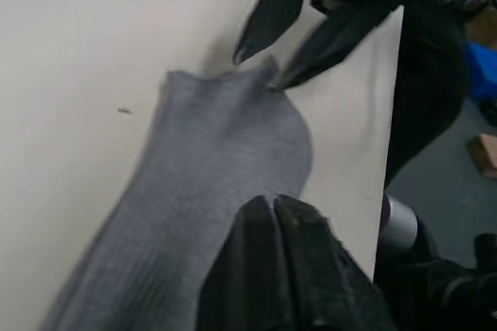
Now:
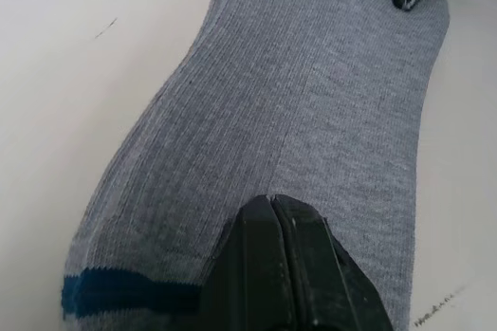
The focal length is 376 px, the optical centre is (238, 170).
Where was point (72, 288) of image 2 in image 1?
on the gripper
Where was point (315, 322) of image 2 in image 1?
on the gripper
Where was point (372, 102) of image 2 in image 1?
hidden
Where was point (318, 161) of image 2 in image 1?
hidden
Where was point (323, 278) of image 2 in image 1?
on the gripper
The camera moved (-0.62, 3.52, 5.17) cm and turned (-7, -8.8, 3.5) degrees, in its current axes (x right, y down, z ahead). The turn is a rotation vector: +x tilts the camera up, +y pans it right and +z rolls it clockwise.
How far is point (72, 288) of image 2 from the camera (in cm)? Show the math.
In image 1: it moves with the camera, so can't triangulate
Depth by eye ≈ 7.9 cm
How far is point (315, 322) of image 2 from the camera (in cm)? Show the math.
In image 1: it moves with the camera, so can't triangulate
Depth by eye ≈ 5.5 cm
